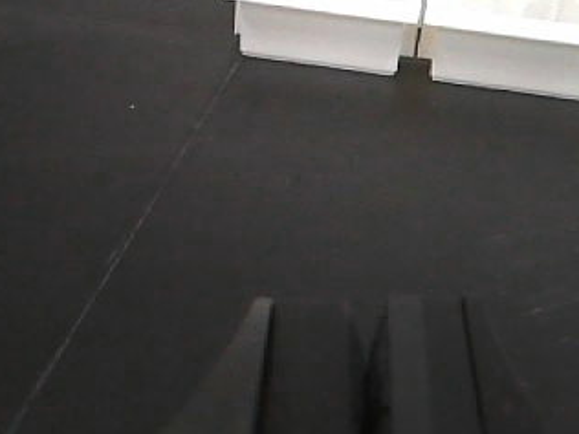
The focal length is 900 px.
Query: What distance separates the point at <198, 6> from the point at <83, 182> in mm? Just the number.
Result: 358
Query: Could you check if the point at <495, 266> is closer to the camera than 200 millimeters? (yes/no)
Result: no
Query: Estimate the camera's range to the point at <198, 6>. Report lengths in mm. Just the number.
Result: 852
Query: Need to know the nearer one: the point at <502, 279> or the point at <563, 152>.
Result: point at <502, 279>
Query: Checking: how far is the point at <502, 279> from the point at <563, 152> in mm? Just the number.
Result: 183
